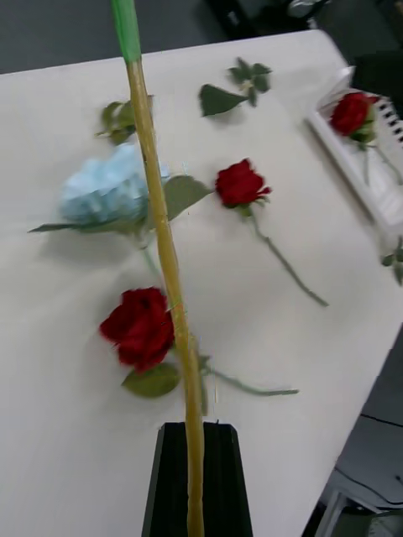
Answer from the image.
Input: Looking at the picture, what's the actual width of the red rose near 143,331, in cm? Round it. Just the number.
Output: 6
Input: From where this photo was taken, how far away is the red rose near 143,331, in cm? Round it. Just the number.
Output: 34
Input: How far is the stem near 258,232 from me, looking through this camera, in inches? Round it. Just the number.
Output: 22
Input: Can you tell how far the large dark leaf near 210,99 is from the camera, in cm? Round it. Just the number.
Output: 59
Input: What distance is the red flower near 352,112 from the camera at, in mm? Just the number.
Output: 741
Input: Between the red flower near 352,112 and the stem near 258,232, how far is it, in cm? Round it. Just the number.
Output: 42
